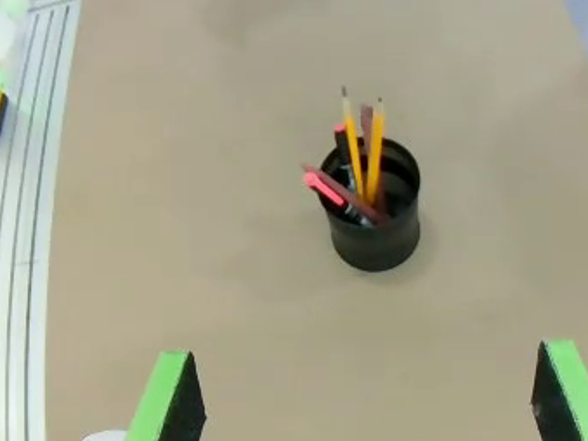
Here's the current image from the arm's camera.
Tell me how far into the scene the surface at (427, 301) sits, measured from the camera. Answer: Looks like 54.2 centimetres.
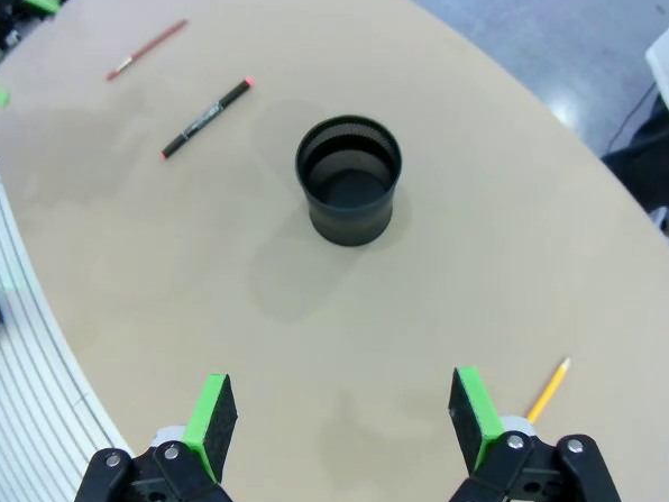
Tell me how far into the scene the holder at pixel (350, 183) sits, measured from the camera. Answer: Looks like 39.9 centimetres.
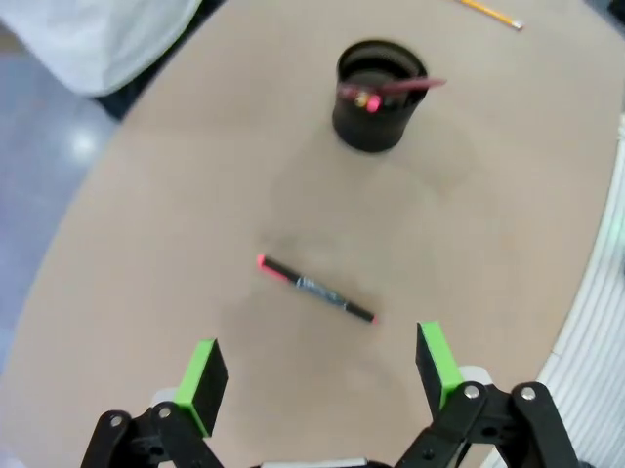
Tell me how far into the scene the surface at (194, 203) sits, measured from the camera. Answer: Looks like 37.5 centimetres.
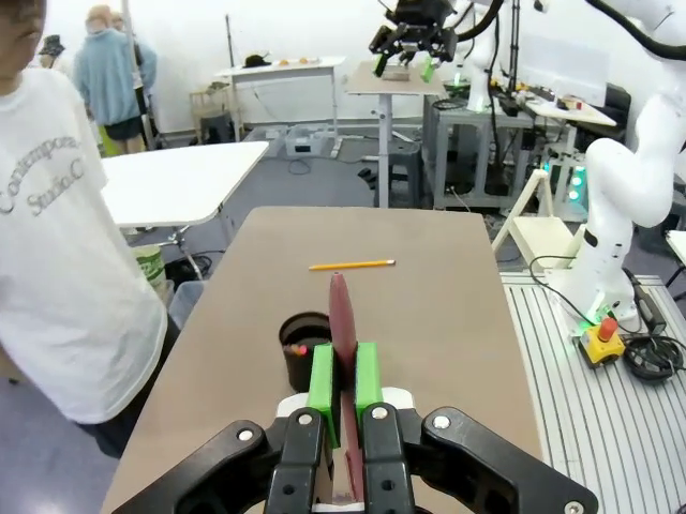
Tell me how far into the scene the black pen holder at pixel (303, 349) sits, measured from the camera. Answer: Looks like 49.9 centimetres.
